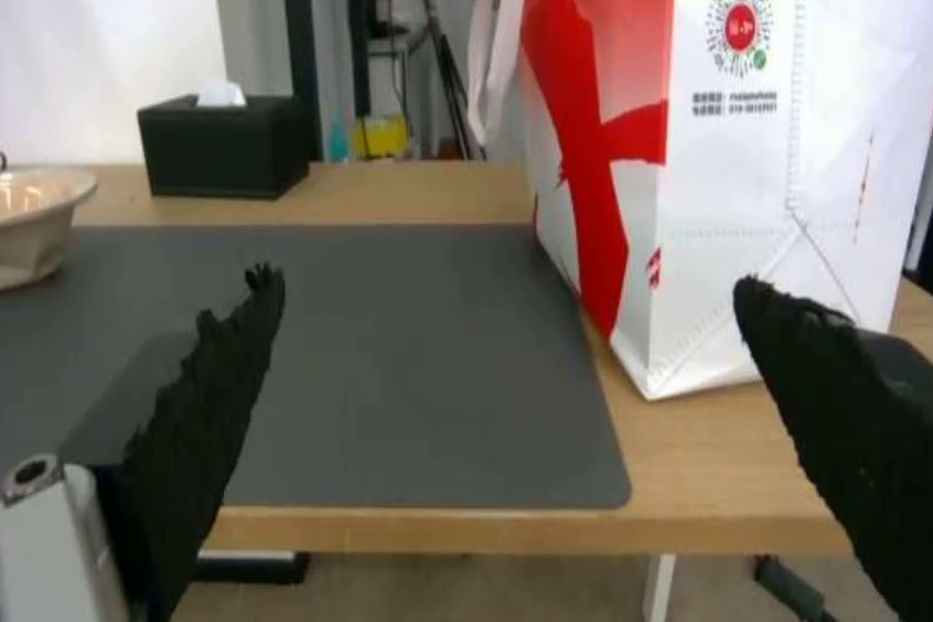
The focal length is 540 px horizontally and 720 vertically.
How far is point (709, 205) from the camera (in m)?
0.365
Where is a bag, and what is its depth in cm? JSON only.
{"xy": [732, 62], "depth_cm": 34.4}
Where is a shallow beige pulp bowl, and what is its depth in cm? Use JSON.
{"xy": [0, 225], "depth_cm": 48.5}
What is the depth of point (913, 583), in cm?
8.3
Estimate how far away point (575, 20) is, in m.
0.376
